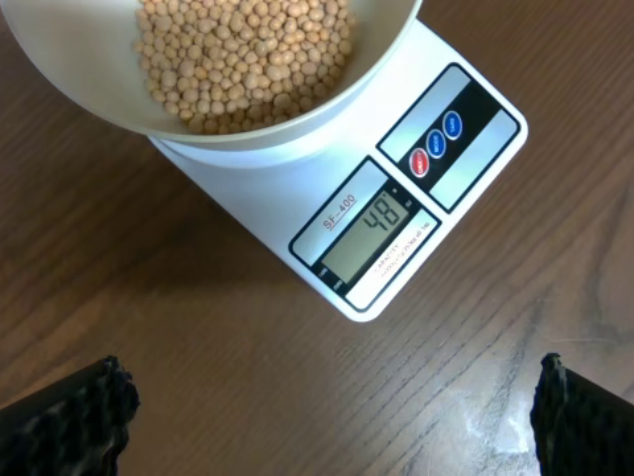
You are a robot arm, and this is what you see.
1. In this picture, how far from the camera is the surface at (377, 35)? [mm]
~200 millimeters
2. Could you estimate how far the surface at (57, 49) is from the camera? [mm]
~177 millimeters
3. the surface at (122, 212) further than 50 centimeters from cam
no
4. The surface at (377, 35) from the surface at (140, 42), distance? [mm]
~121 millimeters
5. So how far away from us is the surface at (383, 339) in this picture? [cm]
~24.6 centimeters
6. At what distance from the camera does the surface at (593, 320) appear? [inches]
~9.5 inches
